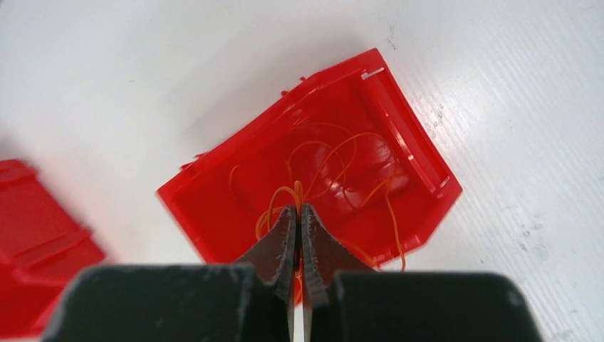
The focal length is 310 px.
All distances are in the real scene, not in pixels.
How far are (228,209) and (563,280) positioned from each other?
28.1 centimetres

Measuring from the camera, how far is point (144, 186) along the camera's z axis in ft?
1.026

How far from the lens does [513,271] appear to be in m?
0.253

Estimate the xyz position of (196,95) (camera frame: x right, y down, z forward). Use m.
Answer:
(-0.097, -0.071, 0.281)

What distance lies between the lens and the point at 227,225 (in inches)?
9.90

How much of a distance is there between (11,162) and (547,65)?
0.505 m

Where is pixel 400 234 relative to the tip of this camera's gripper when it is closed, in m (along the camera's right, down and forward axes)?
(0.062, 0.020, 0.040)

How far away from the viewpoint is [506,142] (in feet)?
0.771

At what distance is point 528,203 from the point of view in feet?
0.789

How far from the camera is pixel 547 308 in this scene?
0.253m

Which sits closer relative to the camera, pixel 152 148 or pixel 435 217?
pixel 435 217

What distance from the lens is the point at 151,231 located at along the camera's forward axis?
32.3cm

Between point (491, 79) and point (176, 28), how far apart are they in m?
0.264

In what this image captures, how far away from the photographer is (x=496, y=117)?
0.765ft

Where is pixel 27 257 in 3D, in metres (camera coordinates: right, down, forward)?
(-0.244, 0.074, 0.271)

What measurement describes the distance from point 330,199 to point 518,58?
0.584 ft

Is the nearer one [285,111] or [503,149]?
[285,111]

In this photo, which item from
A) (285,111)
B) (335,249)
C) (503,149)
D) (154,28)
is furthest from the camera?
(154,28)

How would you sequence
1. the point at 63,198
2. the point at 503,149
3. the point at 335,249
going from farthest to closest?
the point at 63,198, the point at 503,149, the point at 335,249

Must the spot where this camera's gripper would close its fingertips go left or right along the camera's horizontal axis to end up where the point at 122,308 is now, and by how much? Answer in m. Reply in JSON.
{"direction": "left", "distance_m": 0.017}

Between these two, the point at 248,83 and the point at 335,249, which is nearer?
the point at 335,249

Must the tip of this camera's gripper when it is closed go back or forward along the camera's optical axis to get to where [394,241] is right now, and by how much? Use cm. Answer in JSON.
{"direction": "forward", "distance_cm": 3.9}

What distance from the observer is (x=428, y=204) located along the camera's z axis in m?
0.207

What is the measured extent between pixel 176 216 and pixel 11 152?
0.893 ft

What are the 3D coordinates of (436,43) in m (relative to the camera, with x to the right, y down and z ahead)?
(0.102, -0.099, 0.231)

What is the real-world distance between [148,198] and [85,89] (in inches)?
4.92

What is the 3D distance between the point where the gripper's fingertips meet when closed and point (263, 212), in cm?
14.2
